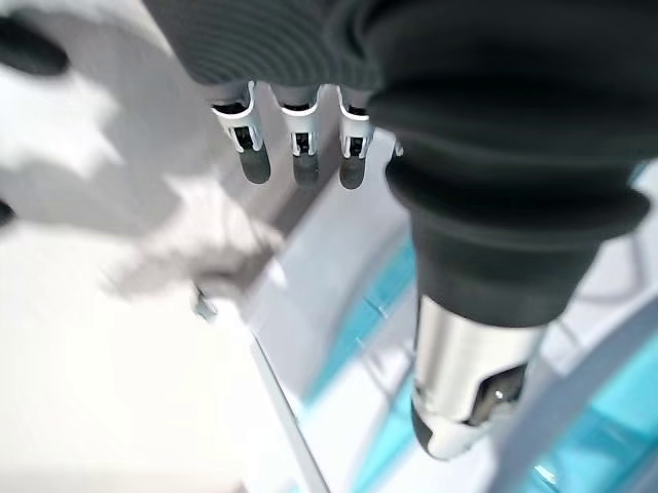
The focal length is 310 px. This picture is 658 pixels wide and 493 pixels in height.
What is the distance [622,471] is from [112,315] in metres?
0.744

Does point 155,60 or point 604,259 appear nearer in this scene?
point 604,259

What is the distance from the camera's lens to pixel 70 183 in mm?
514

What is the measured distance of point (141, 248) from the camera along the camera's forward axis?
0.602m

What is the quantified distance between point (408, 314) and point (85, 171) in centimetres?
55.1

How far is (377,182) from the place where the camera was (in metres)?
0.470

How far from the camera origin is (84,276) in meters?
0.579

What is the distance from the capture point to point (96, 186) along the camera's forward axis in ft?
1.742

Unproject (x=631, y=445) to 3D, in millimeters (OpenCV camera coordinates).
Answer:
(184, 104, 186)

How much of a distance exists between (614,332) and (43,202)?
723 millimetres

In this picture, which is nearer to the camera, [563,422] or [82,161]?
[563,422]

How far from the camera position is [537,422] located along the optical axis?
0.222 metres

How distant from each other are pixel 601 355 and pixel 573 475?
7.9cm

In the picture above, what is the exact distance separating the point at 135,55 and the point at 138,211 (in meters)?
0.242

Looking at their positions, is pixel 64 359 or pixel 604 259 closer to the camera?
pixel 604 259

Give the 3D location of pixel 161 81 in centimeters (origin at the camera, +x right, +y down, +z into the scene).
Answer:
(-26.0, -30.5, 51.5)

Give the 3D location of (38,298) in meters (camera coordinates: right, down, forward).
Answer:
(-0.499, 0.049, 0.558)

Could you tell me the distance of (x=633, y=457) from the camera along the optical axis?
18.3cm

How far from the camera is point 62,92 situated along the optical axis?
467 mm

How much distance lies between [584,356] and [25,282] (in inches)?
29.90

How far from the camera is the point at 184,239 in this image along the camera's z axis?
632 millimetres
